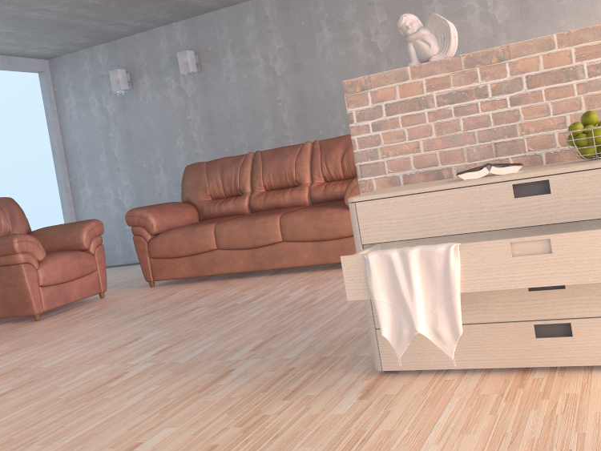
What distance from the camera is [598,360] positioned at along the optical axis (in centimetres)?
215

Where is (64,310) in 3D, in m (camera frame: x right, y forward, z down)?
(-1.74, 5.22, 0.63)

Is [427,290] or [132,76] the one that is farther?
[132,76]

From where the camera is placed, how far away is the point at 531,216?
2.16m

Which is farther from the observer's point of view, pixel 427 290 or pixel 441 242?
pixel 441 242

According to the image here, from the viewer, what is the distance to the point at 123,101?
767 cm

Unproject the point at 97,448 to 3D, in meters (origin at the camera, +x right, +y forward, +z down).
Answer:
(-0.61, 2.15, 0.68)

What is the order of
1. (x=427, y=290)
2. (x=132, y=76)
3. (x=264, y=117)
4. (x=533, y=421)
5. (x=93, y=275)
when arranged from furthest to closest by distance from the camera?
1. (x=132, y=76)
2. (x=264, y=117)
3. (x=93, y=275)
4. (x=427, y=290)
5. (x=533, y=421)

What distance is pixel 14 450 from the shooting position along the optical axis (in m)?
2.26

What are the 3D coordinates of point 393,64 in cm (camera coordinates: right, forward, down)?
(84, 642, -146)

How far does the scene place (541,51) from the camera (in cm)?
251

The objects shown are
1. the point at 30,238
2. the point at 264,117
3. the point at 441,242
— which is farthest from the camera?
the point at 264,117

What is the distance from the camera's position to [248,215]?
5544 mm

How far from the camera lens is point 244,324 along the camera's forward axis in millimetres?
3651

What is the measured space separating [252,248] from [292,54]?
239cm

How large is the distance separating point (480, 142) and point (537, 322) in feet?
2.45

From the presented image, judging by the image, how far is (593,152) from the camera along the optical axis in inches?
89.0

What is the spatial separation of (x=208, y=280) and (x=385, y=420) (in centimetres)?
367

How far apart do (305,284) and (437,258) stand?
2589mm

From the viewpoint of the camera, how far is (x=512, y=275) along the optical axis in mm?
2005

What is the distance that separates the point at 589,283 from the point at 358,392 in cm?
77

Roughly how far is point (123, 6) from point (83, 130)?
203cm

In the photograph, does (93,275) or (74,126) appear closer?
(93,275)
